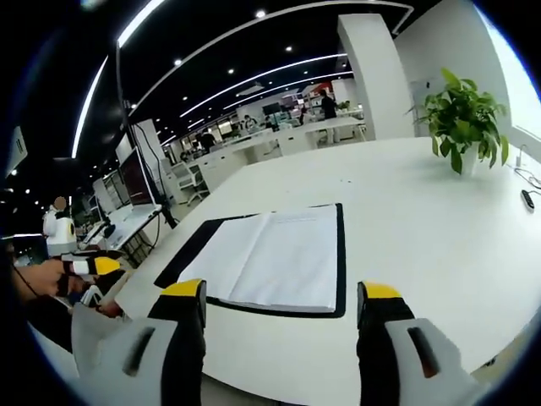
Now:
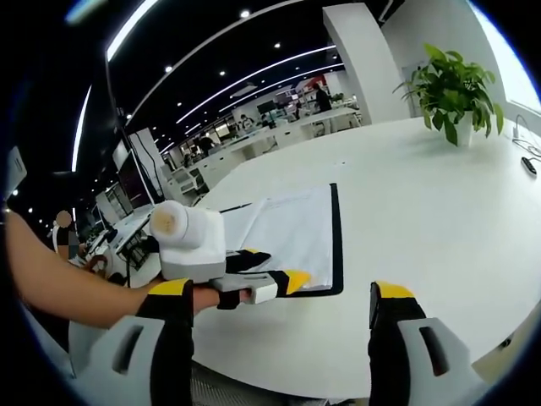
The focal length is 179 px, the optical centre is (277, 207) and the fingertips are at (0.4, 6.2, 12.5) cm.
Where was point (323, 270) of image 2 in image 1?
[327, 293]
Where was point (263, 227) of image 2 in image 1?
[268, 243]
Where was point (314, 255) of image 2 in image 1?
[318, 277]
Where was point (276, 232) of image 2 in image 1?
[282, 249]
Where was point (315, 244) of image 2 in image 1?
[320, 267]
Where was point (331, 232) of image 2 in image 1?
[336, 255]
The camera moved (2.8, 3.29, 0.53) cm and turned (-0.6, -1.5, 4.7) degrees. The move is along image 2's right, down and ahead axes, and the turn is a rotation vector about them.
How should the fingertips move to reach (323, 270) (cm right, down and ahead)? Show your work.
Match in image 1: (327, 293)
Lens distortion: too large to triangulate
Estimated depth ≈ 23.2 cm
Right of the camera ≈ 6.3 cm
Down from the camera ≈ 8.7 cm
Offset = (right, down, depth) − fingertips = (6.3, 8.7, 23.2) − (0.4, 6.2, 12.5) = (5.9, 2.5, 10.7) cm
Would the fingertips close on that exact spot? no
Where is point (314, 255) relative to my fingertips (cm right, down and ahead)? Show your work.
Match in image 1: (318, 277)
Lens distortion: too large to triangulate
Estimated depth ≈ 26.3 cm
Right of the camera ≈ 5.6 cm
Down from the camera ≈ 7.4 cm
Offset = (right, down, depth) − fingertips = (5.6, 7.4, 26.3) − (0.4, 6.2, 12.5) = (5.2, 1.2, 13.8) cm
Would the fingertips close on that exact spot? no
